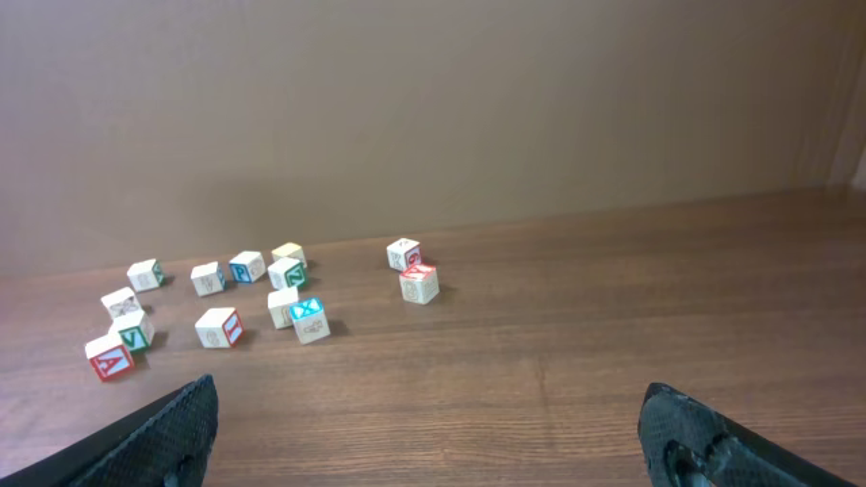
### To place the pale cube at <280, 298> at the horse cube at <420, 279>, which direction across the image would it travel, left or right?
right

### Is the horse cube at <420, 279> less wide than 8.6 centimeters? True or false?
true

